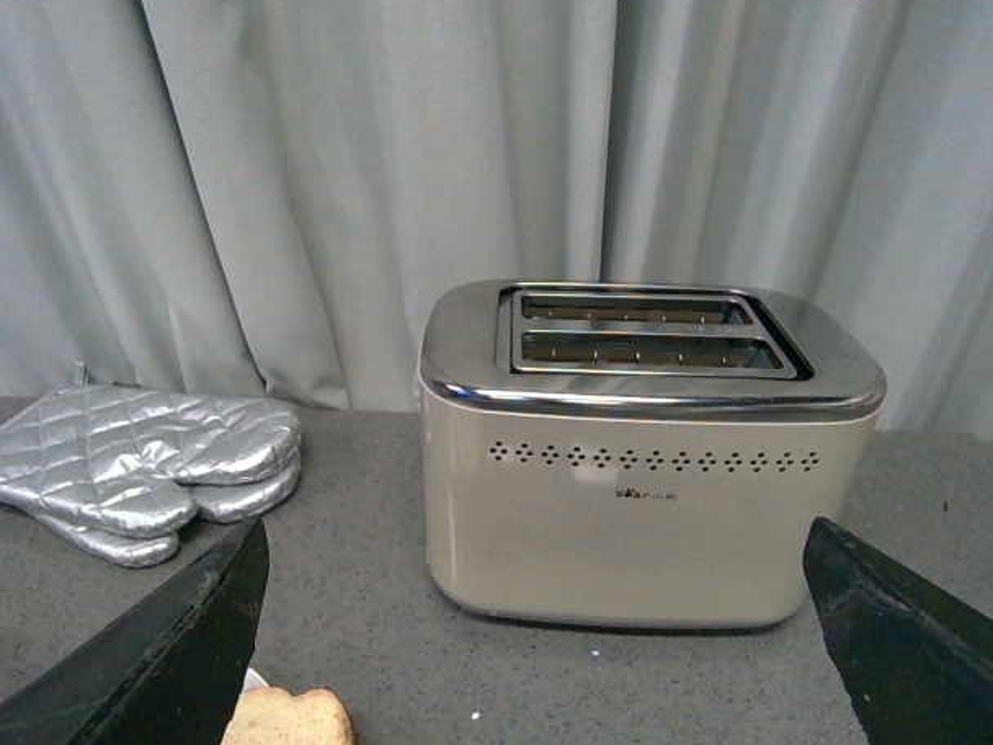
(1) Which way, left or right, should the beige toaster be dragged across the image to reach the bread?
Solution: left
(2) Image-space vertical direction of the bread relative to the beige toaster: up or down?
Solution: down
